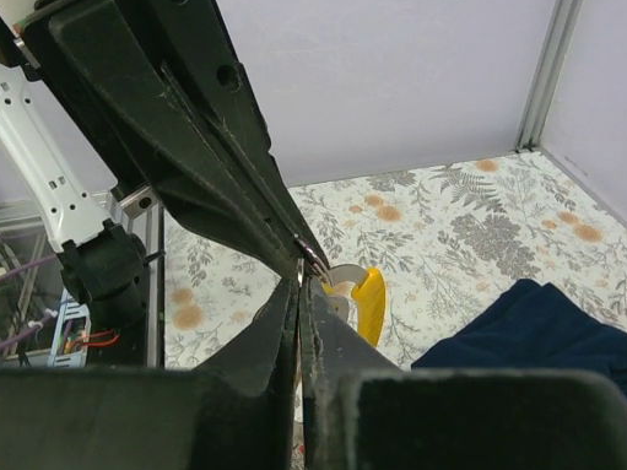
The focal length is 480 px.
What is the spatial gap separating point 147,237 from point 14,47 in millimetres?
491

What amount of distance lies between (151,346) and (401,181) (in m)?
0.49

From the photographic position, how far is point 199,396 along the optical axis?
0.03m

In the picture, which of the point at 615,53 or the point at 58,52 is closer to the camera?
the point at 58,52

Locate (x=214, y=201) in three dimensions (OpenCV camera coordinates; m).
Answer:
(-0.039, -0.013, 0.188)

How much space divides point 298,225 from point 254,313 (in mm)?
468

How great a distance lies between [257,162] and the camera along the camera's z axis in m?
0.17

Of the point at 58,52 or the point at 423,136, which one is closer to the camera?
the point at 58,52

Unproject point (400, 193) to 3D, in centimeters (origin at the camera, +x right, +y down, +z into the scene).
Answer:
(14.8, -7.1, 82.0)

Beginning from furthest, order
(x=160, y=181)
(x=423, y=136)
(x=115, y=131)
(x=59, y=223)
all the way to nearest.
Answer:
(x=423, y=136)
(x=59, y=223)
(x=160, y=181)
(x=115, y=131)

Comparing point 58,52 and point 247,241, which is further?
point 247,241

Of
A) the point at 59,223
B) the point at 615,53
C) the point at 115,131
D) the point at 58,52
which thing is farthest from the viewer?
the point at 615,53

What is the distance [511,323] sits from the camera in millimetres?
577

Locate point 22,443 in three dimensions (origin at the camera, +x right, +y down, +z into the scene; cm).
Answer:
(-1.9, 1.4, 3.1)

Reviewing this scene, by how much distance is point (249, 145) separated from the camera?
17.3 cm

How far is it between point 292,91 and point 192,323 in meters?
0.42

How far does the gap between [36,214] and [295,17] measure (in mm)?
529

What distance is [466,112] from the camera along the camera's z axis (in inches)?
35.59

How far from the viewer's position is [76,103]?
16.6 cm

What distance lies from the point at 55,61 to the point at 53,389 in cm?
15.5

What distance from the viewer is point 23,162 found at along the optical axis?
47.3 cm

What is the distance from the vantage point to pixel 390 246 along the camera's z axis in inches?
28.38

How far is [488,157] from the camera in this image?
93.3cm
